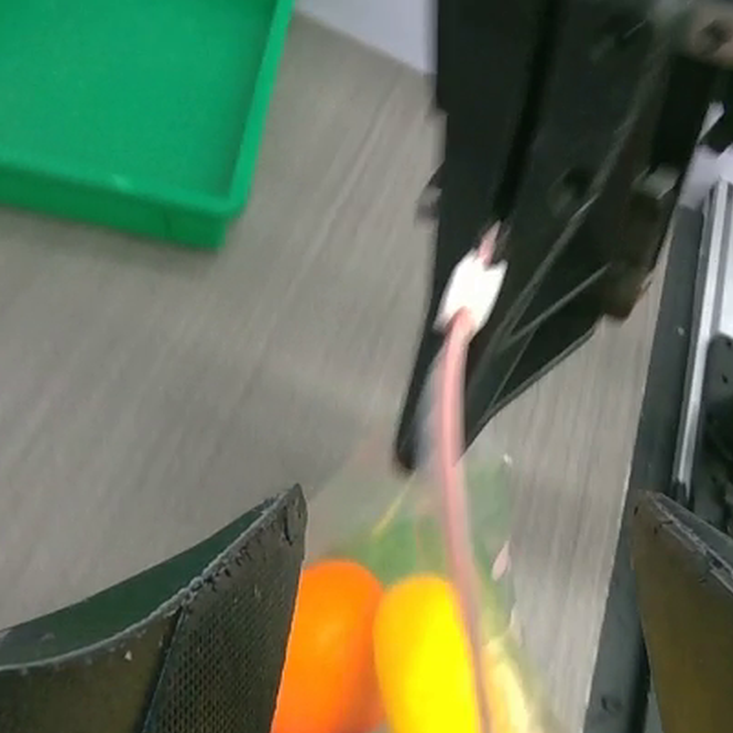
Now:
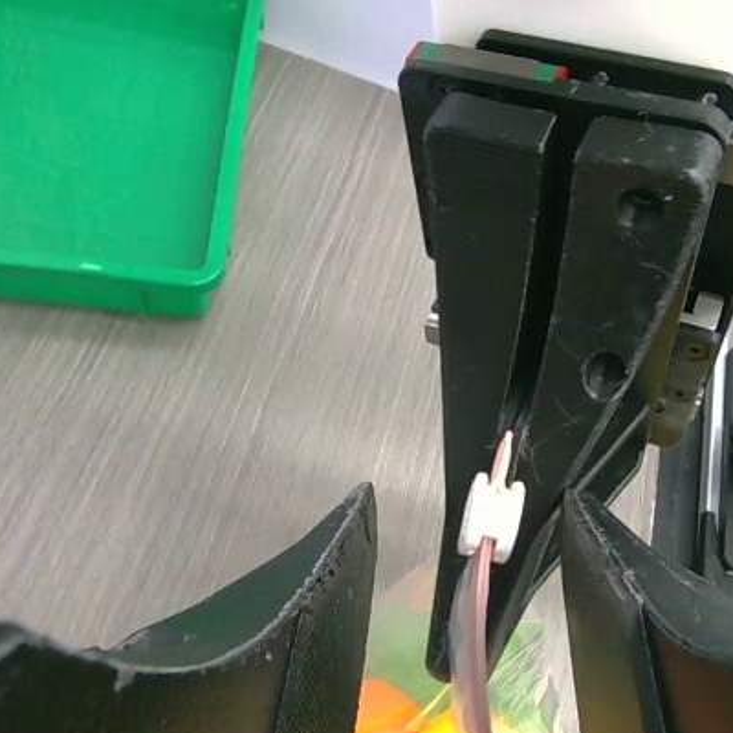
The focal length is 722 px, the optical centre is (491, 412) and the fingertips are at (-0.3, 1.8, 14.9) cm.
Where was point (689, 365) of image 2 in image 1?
[644, 226]
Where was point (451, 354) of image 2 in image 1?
[451, 164]
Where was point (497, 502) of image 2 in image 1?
[478, 280]
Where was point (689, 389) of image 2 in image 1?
[642, 253]
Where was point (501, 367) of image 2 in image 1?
[490, 178]
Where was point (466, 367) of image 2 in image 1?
[462, 177]
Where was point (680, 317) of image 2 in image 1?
[640, 176]
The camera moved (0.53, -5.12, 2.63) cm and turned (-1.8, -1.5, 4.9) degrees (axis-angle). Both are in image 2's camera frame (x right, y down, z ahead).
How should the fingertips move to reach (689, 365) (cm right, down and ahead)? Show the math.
Match in image 1: (644, 226)
Lens distortion: small
Corrected for the turn = (644, 226) rotated by (1.8, 1.5, -4.9) degrees = (648, 187)
Parallax in y = 187 − 365 = -178 px
Pixels from centre = 187 − 412 = -225 px
Depth = (focal length × move down − pixels from centre × move ahead) / parallax = (722 × (-5.12) − (-225) × 2.63) / (-178) = (-3696.64 − (-591.75)) / (-178) = -3104.89 / (-178) = 17.4 cm
Right of the camera = (x − centre x) × depth / focal length = (689 − 491) × 17.4 / 722 = 4.8 cm
Down from the camera = (y − centre y) × depth / focal length = (365 − 412) × 17.4 / 722 = -1.1 cm
From the fingertips = (right, down, depth) − fingertips = (4.8, -1.1, 17.4) − (-0.3, 1.8, 14.9) = (5.1, -2.9, 2.5) cm
Is that point where the fingertips would close? no
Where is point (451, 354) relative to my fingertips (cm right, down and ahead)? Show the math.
Match in image 1: (451, 164)
Lens distortion: small
Corrected for the turn = (451, 164) rotated by (1.8, 1.5, -4.9) degrees = (447, 142)
Parallax in y = 142 − 354 = -212 px
Pixels from centre = 142 − 412 = -270 px
Depth = (focal length × move down − pixels from centre × move ahead) / parallax = (722 × (-5.12) − (-270) × 2.63) / (-212) = (-3696.64 − (-710.1)) / (-212) = -2986.54 / (-212) = 14.1 cm
Right of the camera = (x − centre x) × depth / focal length = (451 − 491) × 14.1 / 722 = -0.8 cm
Down from the camera = (y − centre y) × depth / focal length = (354 − 412) × 14.1 / 722 = -1.1 cm
From the fingertips = (right, down, depth) − fingertips = (-0.8, -1.1, 14.1) − (-0.3, 1.8, 14.9) = (-0.5, -2.9, -0.8) cm
Is that point where the fingertips would close? no
